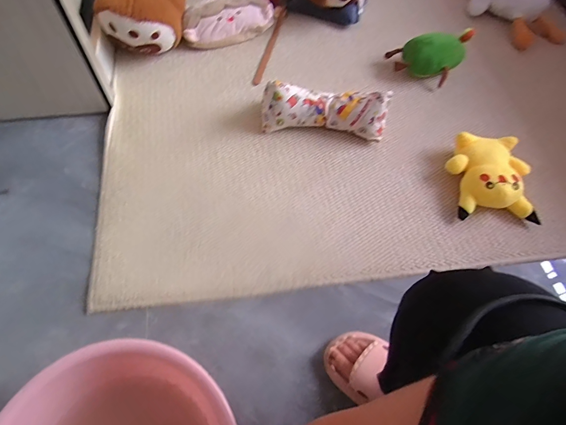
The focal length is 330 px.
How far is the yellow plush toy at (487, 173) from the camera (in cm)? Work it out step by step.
Endpoints: (445, 168), (530, 168)
Actual size ≈ 19.9 cm
Apparent size = 530 − 445 = 85 px
Distance from the camera = focal length × actual size ÷ apparent size = 330 × 19.9 ÷ 85 = 77.3 cm
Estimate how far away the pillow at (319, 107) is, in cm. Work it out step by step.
Endpoints: (261, 105), (386, 117)
Actual size ≈ 31.3 cm
Apparent size = √((386 − 261)² + (117 − 105)²) = 126 px
Distance from the camera = focal length × actual size ÷ apparent size = 330 × 31.3 ÷ 126 = 82.0 cm
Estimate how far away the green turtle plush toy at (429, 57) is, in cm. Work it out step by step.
Endpoints: (383, 56), (465, 56)
Actual size ≈ 23.2 cm
Apparent size = 465 − 383 = 82 px
Distance from the camera = focal length × actual size ÷ apparent size = 330 × 23.2 ÷ 82 = 93.4 cm
